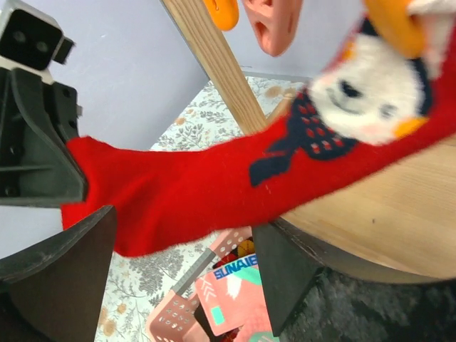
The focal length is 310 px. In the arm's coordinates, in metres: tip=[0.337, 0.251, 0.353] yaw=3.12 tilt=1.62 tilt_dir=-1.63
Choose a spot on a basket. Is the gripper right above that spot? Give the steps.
Basket: pixel (172, 325)
Going straight down, the gripper lands at: (191, 219)
Gap right in the image ≈ -0.209 m
Gap up in the image ≈ 0.061 m, ignoring height (the point only appears below the landing spot because of the viewpoint)
Image right, in the arm's axes = (cos(yaw), sin(yaw)) = (cos(3.12), sin(3.12)) = (-1.000, 0.022)
Image up, in the arm's axes = (-sin(yaw), cos(yaw)) = (-0.022, -1.000)
Move = gap right × image right + gap up × image up = -0.209 × (-1.000, 0.022) + 0.061 × (-0.022, -1.000) = (0.208, -0.066) m
New position = tip + move = (0.337, 0.251) + (0.208, -0.066) = (0.545, 0.185) m
Distance to move = √(0.208² + (-0.066)²) = 0.218 m
Lined up (within 0.02 m)? 0.218 ≥ 0.02, so no
